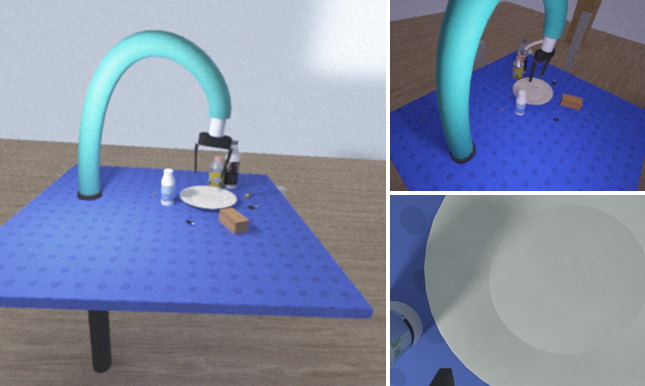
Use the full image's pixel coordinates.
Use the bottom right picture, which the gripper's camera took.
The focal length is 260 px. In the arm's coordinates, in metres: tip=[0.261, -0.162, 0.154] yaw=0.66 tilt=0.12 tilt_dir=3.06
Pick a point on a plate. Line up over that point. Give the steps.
Plate: pixel (567, 285)
Spot straight below the gripper: (557, 295)
Gap right in the image ≈ 0.007 m
Gap up in the image ≈ 0.009 m
Image right, in the arm's axes = (cos(yaw), sin(yaw)) = (cos(0.66), sin(0.66)) = (0.790, 0.613)
Image up, in the arm's axes = (-sin(yaw), cos(yaw)) = (-0.613, 0.790)
Move = gap right · image right + gap up · image up = 0.007 · (0.790, 0.613) + 0.009 · (-0.613, 0.790) = (0.000, 0.011) m
New position = tip + move = (0.261, -0.162) + (0.000, 0.011) = (0.261, -0.151) m
Length of the move = √(0.000² + 0.011²) = 0.011 m
Lined up before the move (within 0.02 m)? 0.011 < 0.02, so yes
